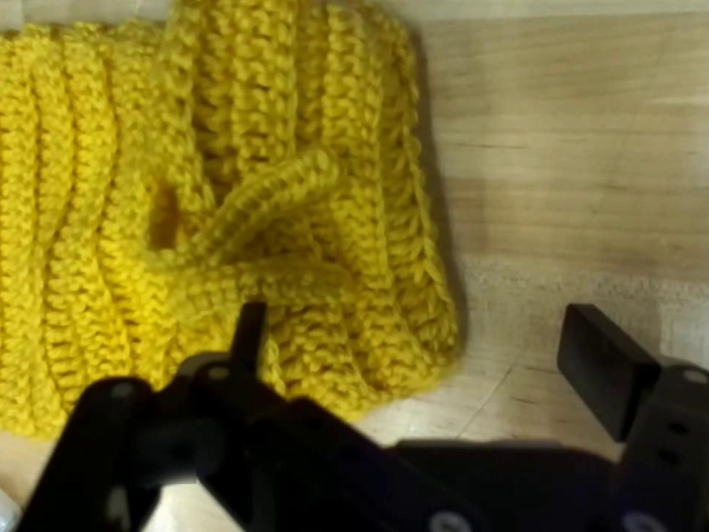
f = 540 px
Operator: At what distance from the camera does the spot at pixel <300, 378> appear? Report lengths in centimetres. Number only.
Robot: 18
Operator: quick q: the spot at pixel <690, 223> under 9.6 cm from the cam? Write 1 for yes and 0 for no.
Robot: 0
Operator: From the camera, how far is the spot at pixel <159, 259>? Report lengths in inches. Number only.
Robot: 6
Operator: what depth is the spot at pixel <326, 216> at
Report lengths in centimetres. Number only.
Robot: 17
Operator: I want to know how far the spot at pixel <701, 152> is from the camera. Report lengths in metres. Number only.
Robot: 0.17
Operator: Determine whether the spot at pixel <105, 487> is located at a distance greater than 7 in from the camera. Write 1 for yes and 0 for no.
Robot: 0
